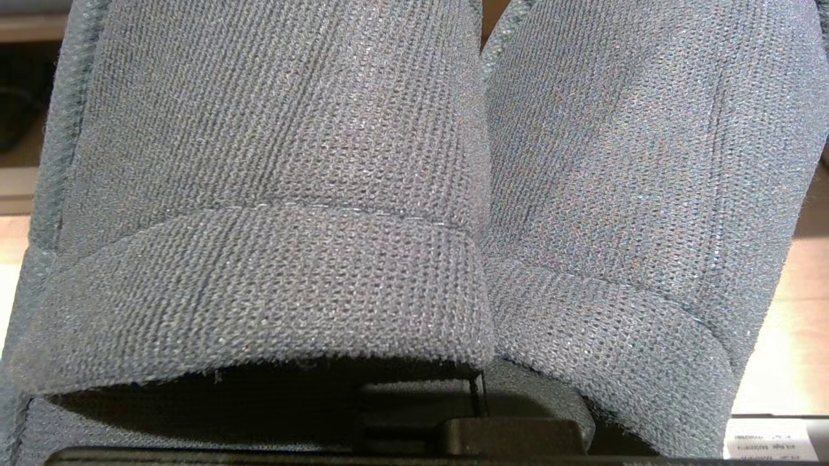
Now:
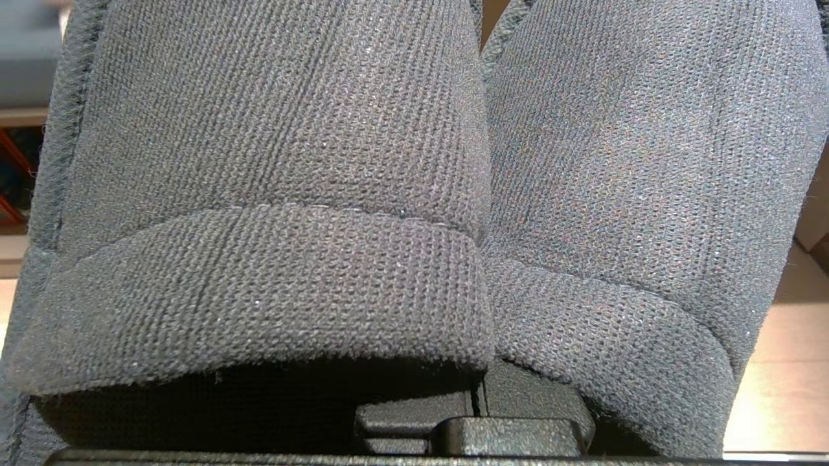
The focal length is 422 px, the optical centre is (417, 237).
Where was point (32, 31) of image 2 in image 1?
out of view
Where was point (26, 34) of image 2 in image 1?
out of view
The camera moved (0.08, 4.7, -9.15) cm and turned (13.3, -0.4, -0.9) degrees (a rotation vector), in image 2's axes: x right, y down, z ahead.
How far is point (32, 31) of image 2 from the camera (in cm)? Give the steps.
Same point in image 1: out of view, so can't triangulate
Depth by eye ≈ 69.4 cm
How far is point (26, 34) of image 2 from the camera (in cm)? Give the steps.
Same point in image 1: out of view, so can't triangulate
Depth by eye ≈ 68.8 cm
